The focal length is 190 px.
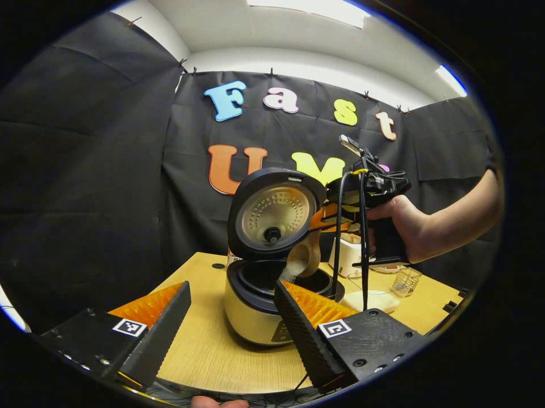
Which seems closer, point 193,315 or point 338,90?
point 193,315

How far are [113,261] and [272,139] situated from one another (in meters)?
1.055

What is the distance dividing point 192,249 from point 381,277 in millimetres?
942

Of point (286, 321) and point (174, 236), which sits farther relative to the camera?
point (174, 236)

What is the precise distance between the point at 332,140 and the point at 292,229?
80.7 cm

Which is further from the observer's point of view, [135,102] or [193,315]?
[135,102]

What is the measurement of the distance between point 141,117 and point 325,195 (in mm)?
862

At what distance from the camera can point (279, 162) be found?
36.97 inches

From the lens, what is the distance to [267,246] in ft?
1.395

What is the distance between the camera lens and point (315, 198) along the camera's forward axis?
1.248 feet

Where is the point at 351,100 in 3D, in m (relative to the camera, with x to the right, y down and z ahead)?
(0.591, -0.802, 0.984)

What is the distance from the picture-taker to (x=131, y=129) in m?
0.557

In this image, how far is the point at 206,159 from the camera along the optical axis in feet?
2.831

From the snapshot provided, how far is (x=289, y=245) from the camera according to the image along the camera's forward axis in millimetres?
446

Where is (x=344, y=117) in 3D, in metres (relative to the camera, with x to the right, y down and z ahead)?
(0.487, -0.617, 0.977)

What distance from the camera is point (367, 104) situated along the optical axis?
1.006 metres

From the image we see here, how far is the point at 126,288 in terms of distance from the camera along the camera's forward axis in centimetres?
56.6

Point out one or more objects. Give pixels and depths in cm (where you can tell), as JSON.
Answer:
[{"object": "wooden table", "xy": [212, 351]}, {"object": "spoon", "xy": [304, 256]}, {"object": "rice cooker", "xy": [263, 306], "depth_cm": 22.9}]
